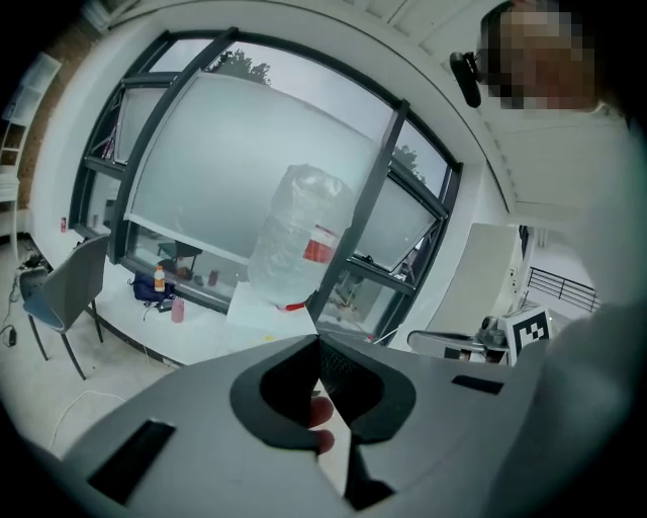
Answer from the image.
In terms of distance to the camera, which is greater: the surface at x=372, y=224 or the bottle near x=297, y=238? the surface at x=372, y=224
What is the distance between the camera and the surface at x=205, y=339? 26.8 inches
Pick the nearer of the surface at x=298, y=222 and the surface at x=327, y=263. the surface at x=298, y=222
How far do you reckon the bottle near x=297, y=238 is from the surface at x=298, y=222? 1.7 inches
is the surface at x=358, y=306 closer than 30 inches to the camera no
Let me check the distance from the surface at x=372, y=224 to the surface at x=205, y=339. 55.5 inches
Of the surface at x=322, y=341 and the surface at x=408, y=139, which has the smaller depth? the surface at x=322, y=341
